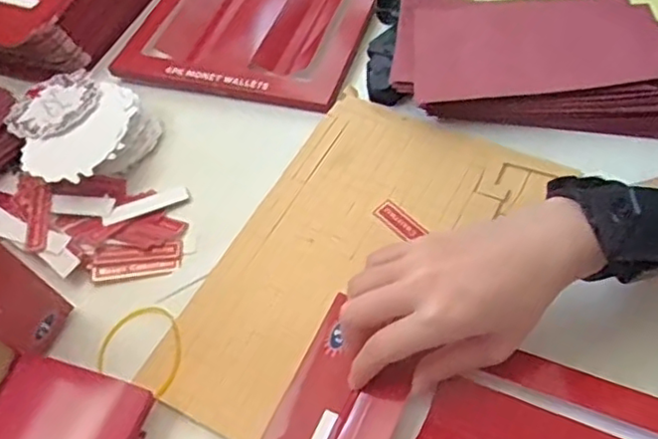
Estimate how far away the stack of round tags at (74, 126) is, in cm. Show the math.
Opposite edges: (5, 126), (161, 126)
Physical size: about 11.9 cm
Size in the image = 161 - 5 = 156 px
Focal length: about 650 px
Distance = focal length * physical size / size in the image = 650 * 11.9 / 156 = 49.6 cm
